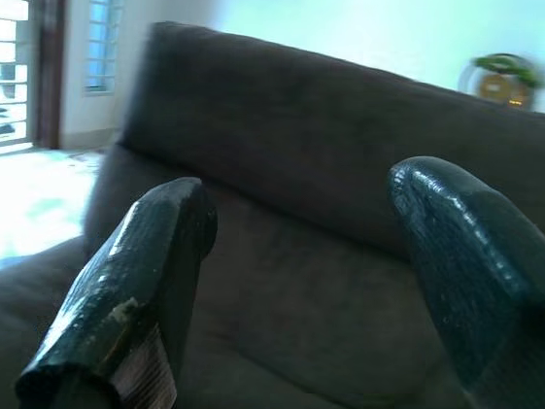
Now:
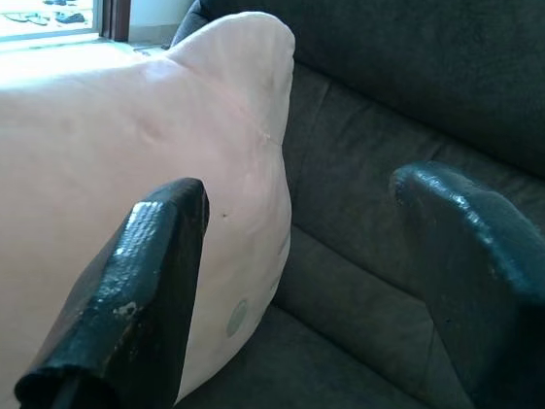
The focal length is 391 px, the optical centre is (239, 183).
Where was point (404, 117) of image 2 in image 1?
[322, 231]
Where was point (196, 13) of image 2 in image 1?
[120, 144]
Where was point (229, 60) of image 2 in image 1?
hidden
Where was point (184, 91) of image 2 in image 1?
hidden
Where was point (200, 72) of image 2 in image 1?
hidden
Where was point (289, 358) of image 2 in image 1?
out of view
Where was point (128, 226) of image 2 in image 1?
on the gripper
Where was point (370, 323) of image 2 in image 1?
out of view
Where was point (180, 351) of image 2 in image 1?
on the gripper
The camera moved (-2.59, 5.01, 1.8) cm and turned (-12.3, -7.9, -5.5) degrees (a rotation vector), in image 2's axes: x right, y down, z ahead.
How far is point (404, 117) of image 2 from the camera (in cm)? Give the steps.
Same point in image 1: (322, 231)
Lens distortion: small
With the camera's turn undone = (322, 231) rotated by (12.3, 7.9, 5.5) degrees = (379, 158)
Disparity in y = 158 − 117 = 41 px
Pixels from centre = 158 − 183 = -25 px
Depth = (focal length × move down − pixels from centre × move ahead) ÷ disparity = (391 × 5.01 − (-25) × 1.8) ÷ 41 = (1958.91 − (-45)) ÷ 41 = 2003.91 ÷ 41 = 48.9 cm
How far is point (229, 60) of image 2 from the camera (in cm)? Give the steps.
Same point in image 1: hidden, so can't triangulate
Depth by eye ≈ 29.7 cm
